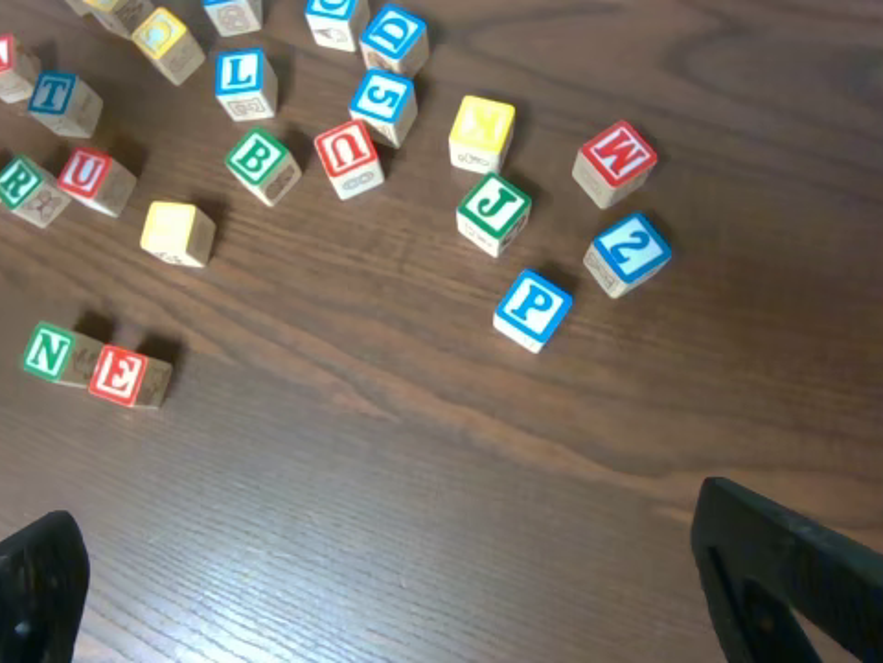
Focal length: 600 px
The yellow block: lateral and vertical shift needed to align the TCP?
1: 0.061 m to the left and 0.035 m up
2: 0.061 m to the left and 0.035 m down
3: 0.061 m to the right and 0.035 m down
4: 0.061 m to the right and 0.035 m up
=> 4: 0.061 m to the right and 0.035 m up
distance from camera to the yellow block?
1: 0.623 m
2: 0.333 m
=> 2: 0.333 m
